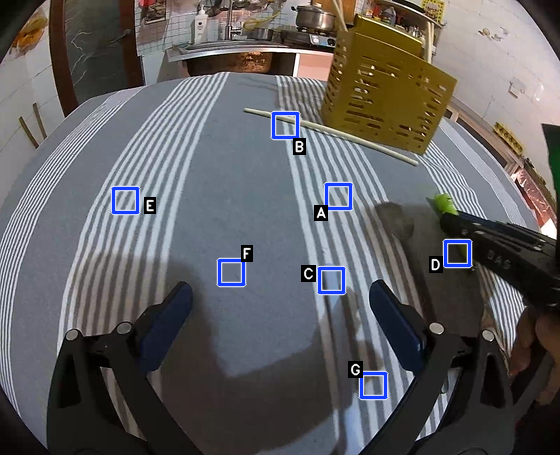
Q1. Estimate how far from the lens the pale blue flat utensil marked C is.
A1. ~13.2 centimeters.

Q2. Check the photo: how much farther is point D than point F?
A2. ~2.5 centimeters.

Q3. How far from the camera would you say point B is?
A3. ~24.1 centimeters.

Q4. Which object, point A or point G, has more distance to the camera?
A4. Point A.

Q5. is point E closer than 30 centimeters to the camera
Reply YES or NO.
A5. YES.

